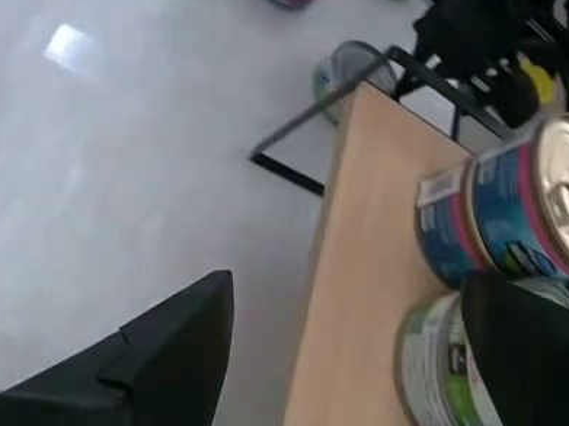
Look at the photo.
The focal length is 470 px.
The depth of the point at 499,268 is 24.1 centimeters.
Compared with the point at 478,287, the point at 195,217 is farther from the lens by 27.6 centimeters.
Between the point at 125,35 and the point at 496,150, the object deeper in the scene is the point at 125,35.
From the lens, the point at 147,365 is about 6.5 centimeters away.
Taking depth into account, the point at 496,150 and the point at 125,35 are 29.1 centimeters apart.
